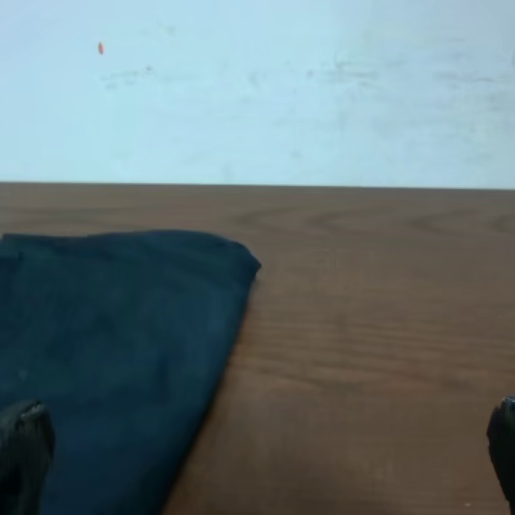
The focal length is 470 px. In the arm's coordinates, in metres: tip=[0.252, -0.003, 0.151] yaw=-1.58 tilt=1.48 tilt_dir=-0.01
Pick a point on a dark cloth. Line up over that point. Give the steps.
Dark cloth: pixel (85, 324)
Going straight down, the gripper lands: below the image
Gap right in the image ~ -0.125 m
Gap up in the image ~ 0.183 m
Image right, in the arm's axes = (cos(yaw), sin(yaw)) = (cos(-1.58), sin(-1.58)) = (-0.009, -1.000)
Image up, in the arm's axes = (-sin(yaw), cos(yaw)) = (1.000, -0.009)
Move = gap right * image right + gap up * image up = -0.125 * (-0.009, -1.000) + 0.183 * (1.000, -0.009) = (0.184, 0.123) m
New position = tip + move = (0.252, -0.003) + (0.184, 0.123) = (0.436, 0.120) m
Length of the move = sqrt(0.184**2 + 0.123**2) = 0.221 m
Lined up before moving (within 0.02 m)? 0.221 >= 0.02, so no
